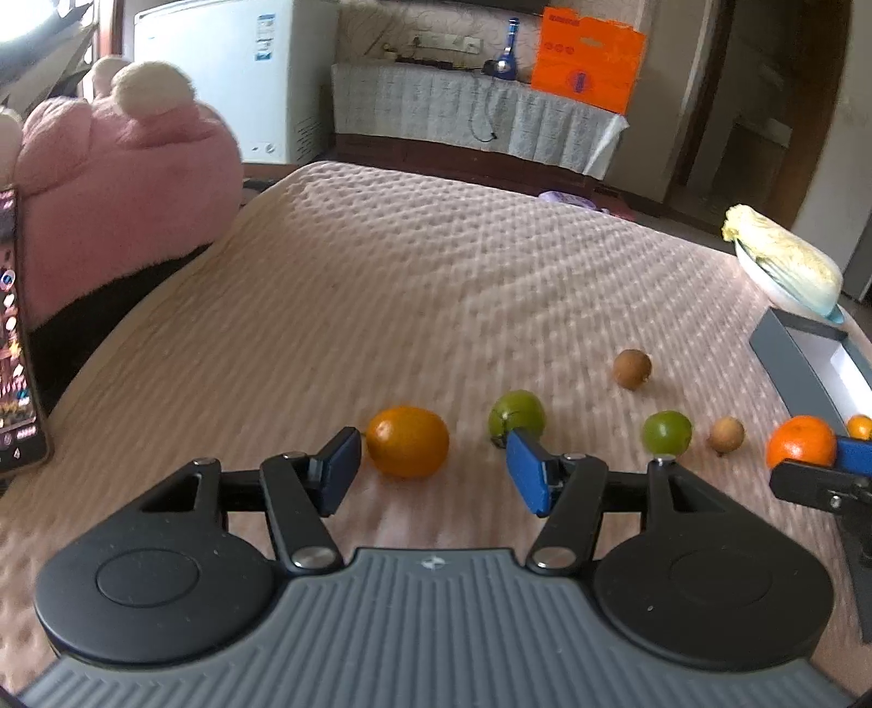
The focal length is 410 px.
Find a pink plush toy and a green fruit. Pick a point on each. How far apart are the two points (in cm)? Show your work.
Pink plush toy: at (126, 179), depth: about 17.9 cm
Green fruit: at (516, 415), depth: about 17.8 cm
Difference in the image plane: about 26.0 cm
Depth difference = 17.9 - 17.8 = 0.1 cm
Total distance = sqrt(difference in the image plane^2 + depth difference^2) = sqrt(26.0^2 + 0.1^2) = 26.0 cm
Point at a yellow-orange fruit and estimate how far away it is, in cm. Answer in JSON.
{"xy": [407, 441], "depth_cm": 16.1}
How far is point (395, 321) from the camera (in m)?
0.247
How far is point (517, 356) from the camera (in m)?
0.241
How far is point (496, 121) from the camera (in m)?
1.448
